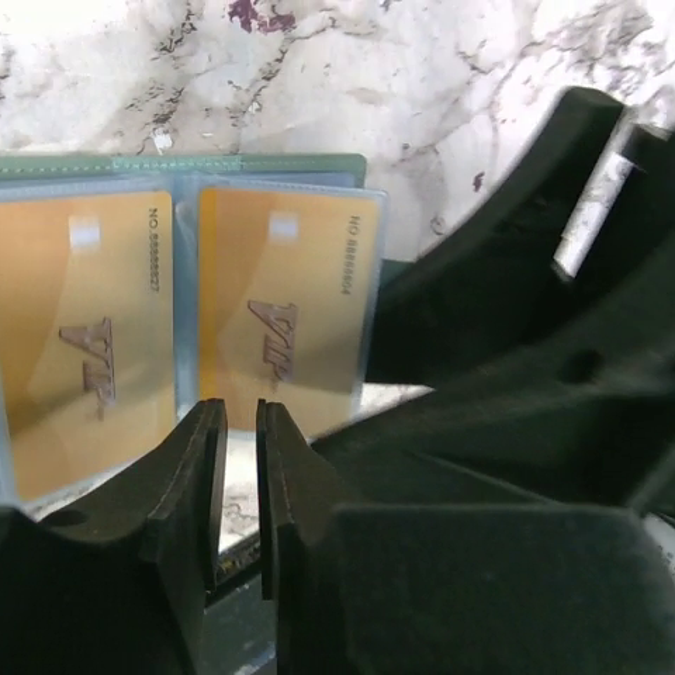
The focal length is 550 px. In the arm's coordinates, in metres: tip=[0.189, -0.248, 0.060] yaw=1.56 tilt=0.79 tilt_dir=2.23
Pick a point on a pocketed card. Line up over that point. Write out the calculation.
Pocketed card: pixel (287, 252)
Spot straight below the gripper: (165, 361)
Gap right in the picture ~ 0.036 m
Gap up in the picture ~ 0.034 m
Picture right, in the arm's axes = (cos(yaw), sin(yaw)) = (cos(1.56), sin(1.56)) = (0.011, 1.000)
Picture up, in the arm's axes = (-sin(yaw), cos(yaw)) = (-1.000, 0.011)
Move = gap right * picture right + gap up * picture up = 0.036 * (0.011, 1.000) + 0.034 * (-1.000, 0.011) = (-0.034, 0.036) m
Target = tip + move = (0.189, -0.248) + (-0.034, 0.036) = (0.155, -0.212) m
Length of the move = sqrt((-0.034)**2 + 0.036**2) = 0.050 m
Lined up before moving (within 0.02 m)? 0.050 >= 0.02, so no
